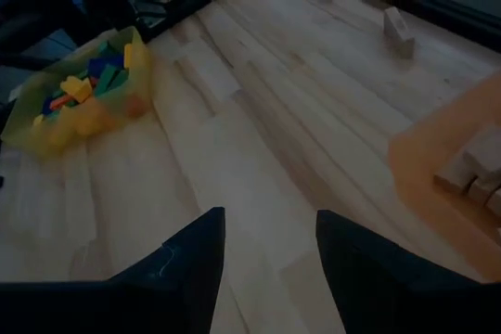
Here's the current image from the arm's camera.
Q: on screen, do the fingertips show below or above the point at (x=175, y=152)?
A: below
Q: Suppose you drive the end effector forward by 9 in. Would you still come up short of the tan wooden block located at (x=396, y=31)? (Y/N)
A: Y
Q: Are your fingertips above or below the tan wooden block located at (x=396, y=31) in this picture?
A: below
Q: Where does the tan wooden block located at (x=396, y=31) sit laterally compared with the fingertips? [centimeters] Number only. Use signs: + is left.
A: -17.7
